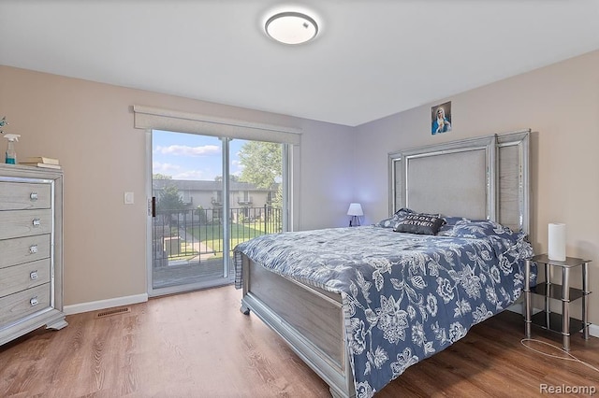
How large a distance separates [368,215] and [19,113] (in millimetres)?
4402

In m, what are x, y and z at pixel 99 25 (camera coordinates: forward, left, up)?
(2.00, 1.42, 1.23)

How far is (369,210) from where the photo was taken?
15.1ft

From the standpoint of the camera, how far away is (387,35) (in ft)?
6.94

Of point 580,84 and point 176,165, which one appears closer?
point 580,84

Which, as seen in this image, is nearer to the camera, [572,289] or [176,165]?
[572,289]

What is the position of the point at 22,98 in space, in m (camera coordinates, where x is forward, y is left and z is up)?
(2.67, 2.62, 0.95)

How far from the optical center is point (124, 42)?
221 cm

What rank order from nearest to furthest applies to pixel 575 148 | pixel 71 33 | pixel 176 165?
pixel 71 33 → pixel 575 148 → pixel 176 165

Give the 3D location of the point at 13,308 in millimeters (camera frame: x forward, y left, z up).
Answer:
(2166, 2197, -845)

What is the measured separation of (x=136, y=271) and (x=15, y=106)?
6.41ft

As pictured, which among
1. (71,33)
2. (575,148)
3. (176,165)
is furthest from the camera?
(176,165)

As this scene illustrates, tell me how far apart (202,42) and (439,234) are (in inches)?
111

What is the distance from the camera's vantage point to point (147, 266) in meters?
3.28

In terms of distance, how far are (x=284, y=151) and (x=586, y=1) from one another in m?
3.28

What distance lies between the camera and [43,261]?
241 centimetres

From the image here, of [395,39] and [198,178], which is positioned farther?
[198,178]

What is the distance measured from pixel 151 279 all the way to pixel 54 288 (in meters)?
0.94

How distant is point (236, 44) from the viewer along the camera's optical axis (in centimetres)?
226

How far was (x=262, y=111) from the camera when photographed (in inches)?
156

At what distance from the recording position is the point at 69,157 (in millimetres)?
2865

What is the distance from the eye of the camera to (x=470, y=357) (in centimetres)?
207

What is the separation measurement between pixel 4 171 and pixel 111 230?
3.66 feet
